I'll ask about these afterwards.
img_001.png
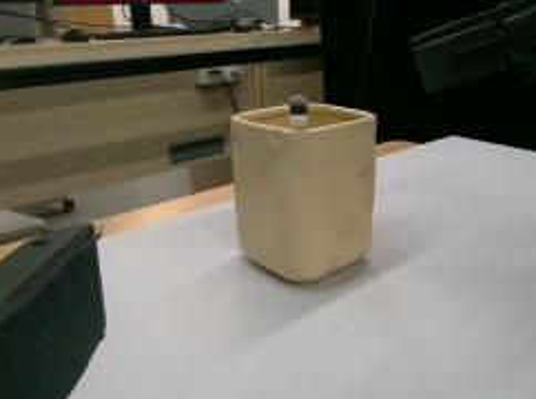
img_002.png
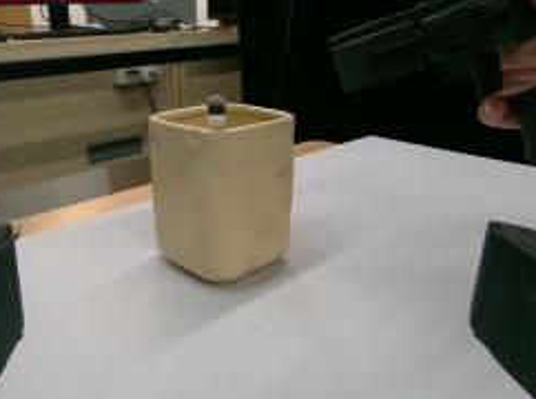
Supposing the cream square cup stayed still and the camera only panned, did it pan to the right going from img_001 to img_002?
yes
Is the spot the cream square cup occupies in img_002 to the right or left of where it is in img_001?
left
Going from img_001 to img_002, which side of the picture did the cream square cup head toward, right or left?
left
